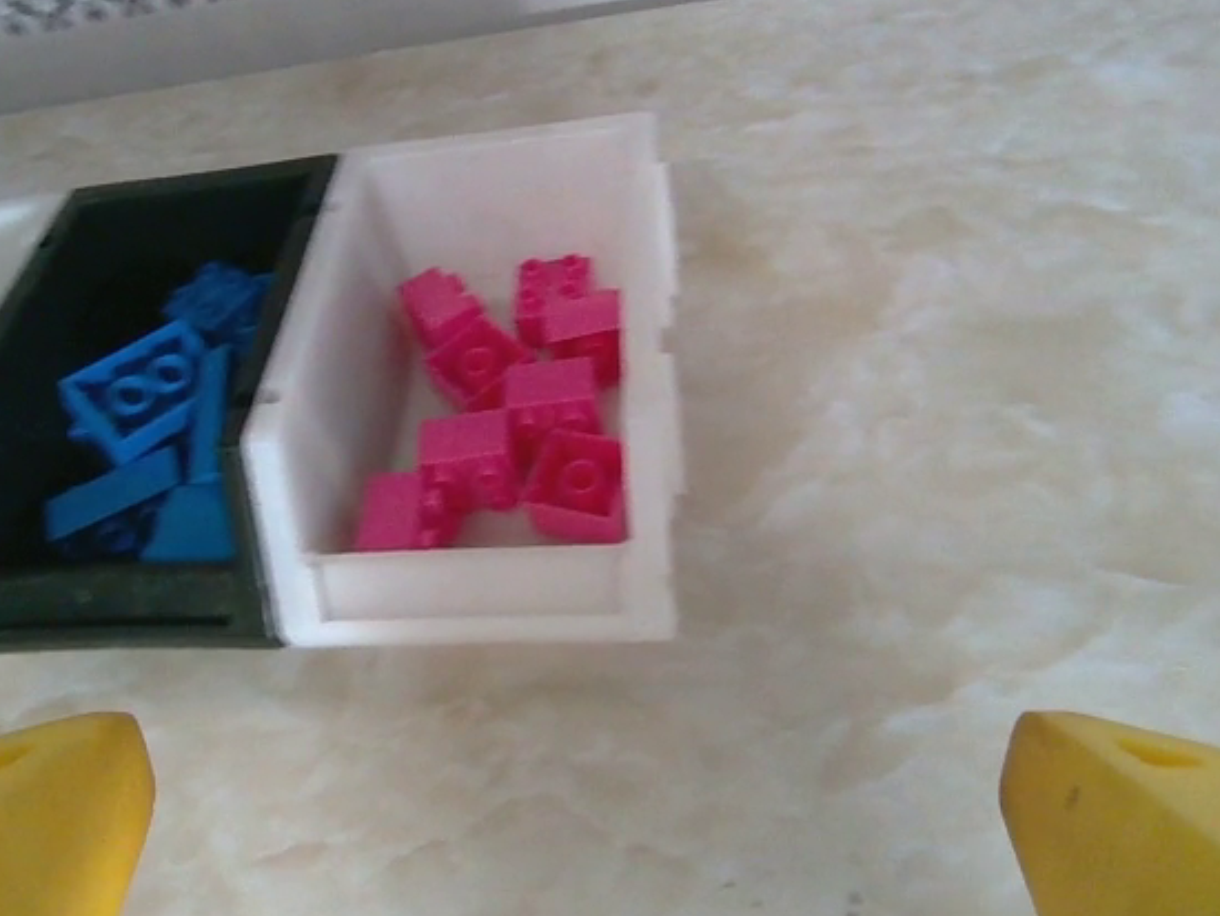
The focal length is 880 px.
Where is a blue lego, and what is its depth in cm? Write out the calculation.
Pixel: (125, 402)
Edges: (118, 352), (163, 439)
Size in the image = √((163 − 118)² + (439 − 352)²) = 98 px
Actual size ≈ 3.7 cm
Depth = focal length × actual size ÷ size in the image = 880 × 3.7 ÷ 98 = 33.2 cm
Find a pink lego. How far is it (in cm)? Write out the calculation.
Pixel: (466, 451)
Edges: (461, 416), (471, 509)
Size in the image = √((471 − 461)² + (509 − 416)²) = 94 px
Actual size ≈ 3.3 cm
Depth = focal length × actual size ÷ size in the image = 880 × 3.3 ÷ 94 = 30.9 cm
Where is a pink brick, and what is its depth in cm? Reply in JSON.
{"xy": [584, 324], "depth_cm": 31.9}
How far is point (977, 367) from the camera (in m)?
0.318
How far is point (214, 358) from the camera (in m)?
0.309
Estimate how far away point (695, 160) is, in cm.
42.0
